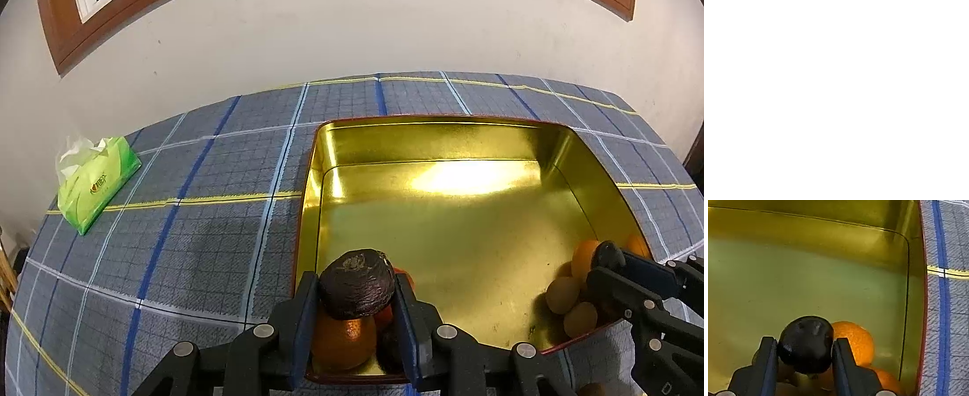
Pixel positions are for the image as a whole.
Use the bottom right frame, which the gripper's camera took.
The true width of the black fruit at (806, 344) is 0.9 inches.
Measured from the camera, the black fruit at (806, 344) is 4.3 inches away.
